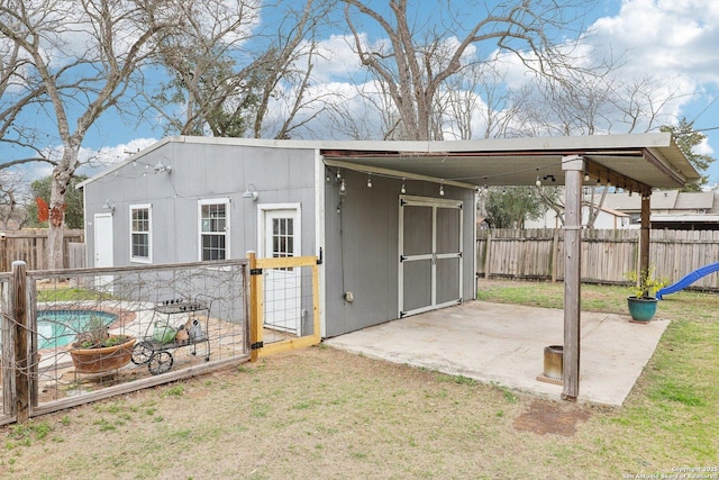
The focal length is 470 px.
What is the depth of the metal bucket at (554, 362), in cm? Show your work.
Edges: (554, 345), (553, 379)
True span ≈ 32.7 cm
Apparent span = √((554 − 553)² + (379 − 345)²) = 34 px
Distance from the camera = focal length × true span / apparent span = 470 × 32.7 / 34 = 452.0 cm
